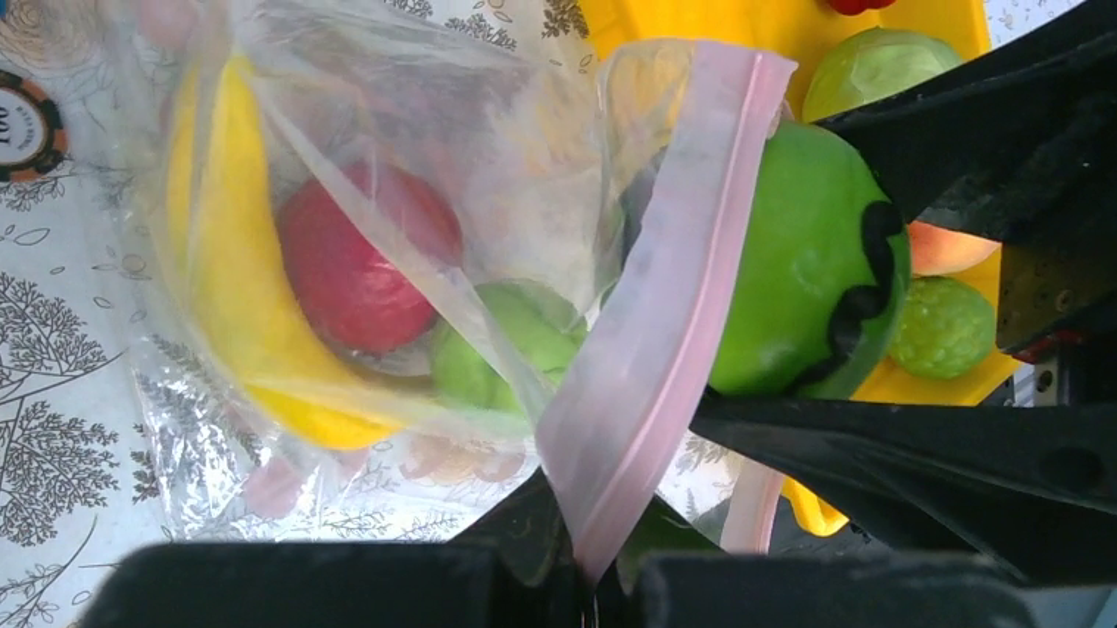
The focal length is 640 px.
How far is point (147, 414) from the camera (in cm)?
26.3
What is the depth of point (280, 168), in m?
0.240
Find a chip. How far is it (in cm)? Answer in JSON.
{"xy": [15, 118], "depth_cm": 23.2}
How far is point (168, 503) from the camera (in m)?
0.271
